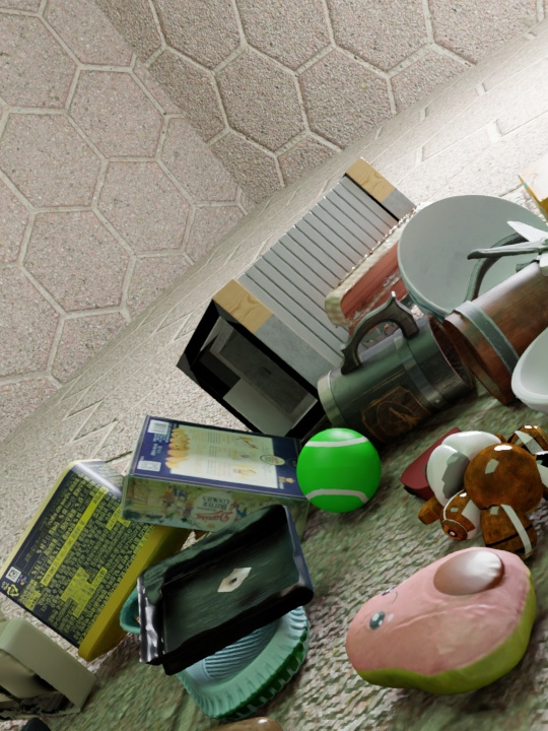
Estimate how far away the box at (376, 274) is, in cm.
87.6
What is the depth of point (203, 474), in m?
0.767
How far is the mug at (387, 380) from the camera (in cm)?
76.3
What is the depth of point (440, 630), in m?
0.454
